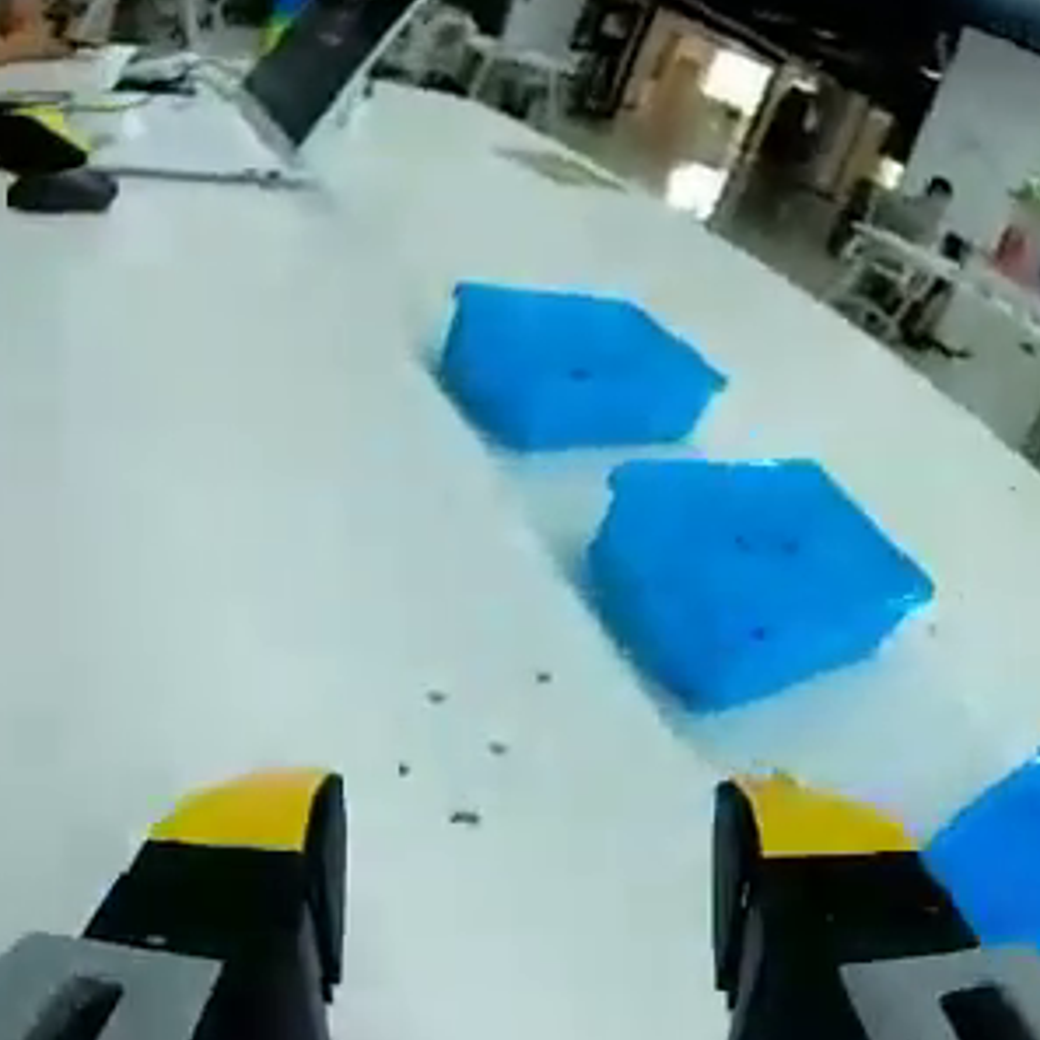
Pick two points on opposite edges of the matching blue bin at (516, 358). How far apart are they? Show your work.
Actual span ≈ 19.1 cm
Edges: (442, 360), (717, 389)
Span in the image = √((717 − 442)² + (389 − 360)²) = 277 px
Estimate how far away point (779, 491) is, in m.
0.44
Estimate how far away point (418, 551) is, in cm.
35.5
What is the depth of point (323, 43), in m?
0.80
